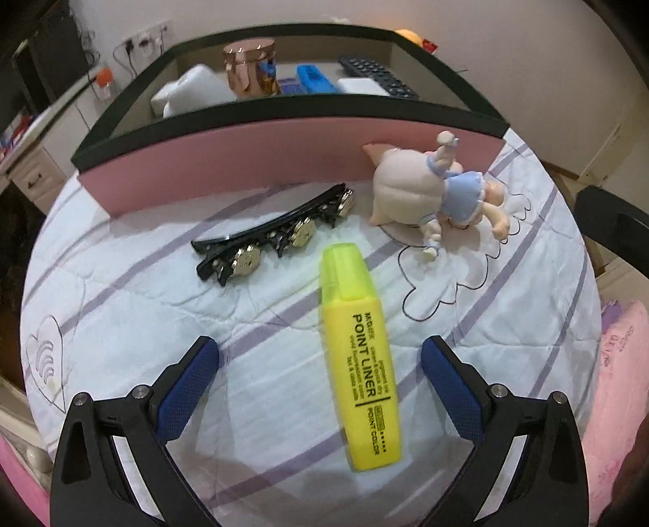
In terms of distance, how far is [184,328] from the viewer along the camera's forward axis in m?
0.105

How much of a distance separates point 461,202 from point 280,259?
0.100m

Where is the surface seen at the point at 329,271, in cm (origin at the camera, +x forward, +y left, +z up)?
(11.4, -0.5, -0.2)

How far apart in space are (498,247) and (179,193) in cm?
20.6

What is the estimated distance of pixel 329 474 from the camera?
0.264ft

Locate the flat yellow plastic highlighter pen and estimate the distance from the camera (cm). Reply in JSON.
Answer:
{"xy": [357, 361], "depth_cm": 9.4}

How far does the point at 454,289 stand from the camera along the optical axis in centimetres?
11.9

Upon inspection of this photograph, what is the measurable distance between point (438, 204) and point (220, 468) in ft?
0.537

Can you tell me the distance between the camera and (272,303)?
0.114m

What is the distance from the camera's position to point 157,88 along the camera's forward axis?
0.551 ft

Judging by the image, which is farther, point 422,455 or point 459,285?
point 459,285

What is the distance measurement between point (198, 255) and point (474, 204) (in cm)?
14.8

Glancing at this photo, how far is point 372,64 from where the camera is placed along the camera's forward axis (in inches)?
8.01

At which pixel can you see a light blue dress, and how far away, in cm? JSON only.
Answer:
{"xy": [464, 196], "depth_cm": 11.2}

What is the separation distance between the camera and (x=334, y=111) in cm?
10.4

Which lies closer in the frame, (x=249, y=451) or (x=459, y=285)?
(x=249, y=451)

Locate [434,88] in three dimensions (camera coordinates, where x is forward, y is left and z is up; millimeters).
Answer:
(172, -109, 168)

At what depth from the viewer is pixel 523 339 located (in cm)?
10.6

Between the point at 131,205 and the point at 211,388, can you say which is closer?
the point at 211,388
